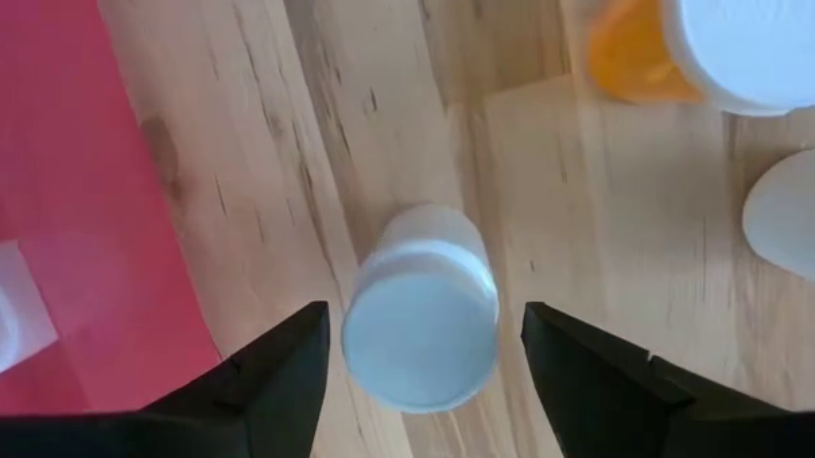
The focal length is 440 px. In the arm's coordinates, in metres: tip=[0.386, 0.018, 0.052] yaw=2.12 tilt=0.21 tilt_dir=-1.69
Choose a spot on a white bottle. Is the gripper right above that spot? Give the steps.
White bottle: pixel (420, 323)
Where the gripper would land: (434, 316)
Gap right in the picture ≈ -0.002 m
Gap up in the picture ≈ 0.003 m
Picture right, in the arm's axes = (cos(yaw), sin(yaw)) = (cos(2.12), sin(2.12)) = (-0.522, 0.853)
Picture up, in the arm's axes = (-sin(yaw), cos(yaw)) = (-0.853, -0.522)
Move = gap right * picture right + gap up * picture up = -0.002 * (-0.522, 0.853) + 0.003 * (-0.853, -0.522) = (-0.002, -0.003) m
Goal = tip + move = (0.386, 0.018) + (-0.002, -0.003) = (0.384, 0.015) m
Length of the move = sqrt((-0.002)^2 + (-0.003)^2) = 0.004 m
Lined up (within 0.02 m)? 0.004 < 0.02, so yes
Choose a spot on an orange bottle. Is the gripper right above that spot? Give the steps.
Orange bottle: pixel (640, 54)
Where the gripper would land: (434, 316)
Gap right in the picture ≈ 0.054 m
Gap up in the picture ≈ 0.067 m
Picture right, in the arm's axes = (cos(yaw), sin(yaw)) = (cos(2.12), sin(2.12)) = (-0.522, 0.853)
Picture up, in the arm's axes = (-sin(yaw), cos(yaw)) = (-0.853, -0.522)
Move = gap right * picture right + gap up * picture up = 0.054 * (-0.522, 0.853) + 0.067 * (-0.853, -0.522) = (-0.085, 0.011) m
Goal = tip + move = (0.386, 0.018) + (-0.085, 0.011) = (0.301, 0.029) m
Length of the move = sqrt((-0.085)^2 + 0.011^2) = 0.086 m
Lined up (within 0.02 m)? 0.086 >= 0.02, so no
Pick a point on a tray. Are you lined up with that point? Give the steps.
Tray: pixel (47, 175)
Where the gripper would land: (434, 316)
Gap right in the picture ≈ -0.104 m
Gap up in the picture ≈ 0.033 m
Picture right, in the arm's axes = (cos(yaw), sin(yaw)) = (cos(2.12), sin(2.12)) = (-0.522, 0.853)
Picture up, in the arm's axes = (-sin(yaw), cos(yaw)) = (-0.853, -0.522)
Move = gap right * picture right + gap up * picture up = -0.104 * (-0.522, 0.853) + 0.033 * (-0.853, -0.522) = (0.026, -0.106) m
Goal = tip + move = (0.386, 0.018) + (0.026, -0.106) = (0.412, -0.088) m
Length of the move = sqrt(0.026^2 + (-0.106)^2) = 0.109 m
Lined up (within 0.02 m)? 0.109 >= 0.02, so no
